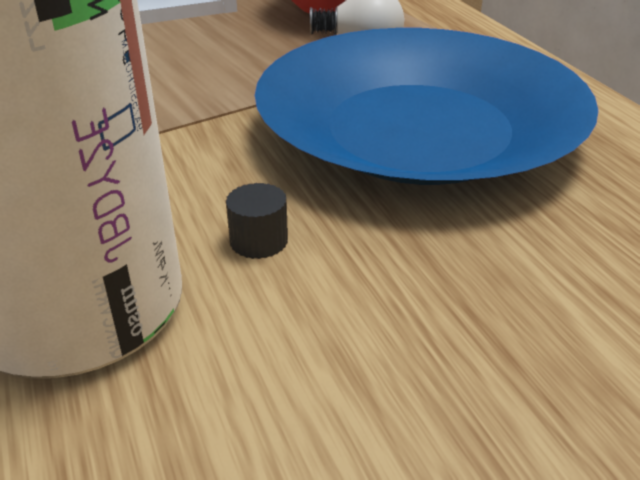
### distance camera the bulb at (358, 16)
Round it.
14 in.

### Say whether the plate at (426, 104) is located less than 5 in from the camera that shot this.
No.

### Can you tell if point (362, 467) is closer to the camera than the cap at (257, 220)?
Yes.

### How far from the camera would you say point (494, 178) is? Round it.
11 in.

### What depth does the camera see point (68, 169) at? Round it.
6 in.

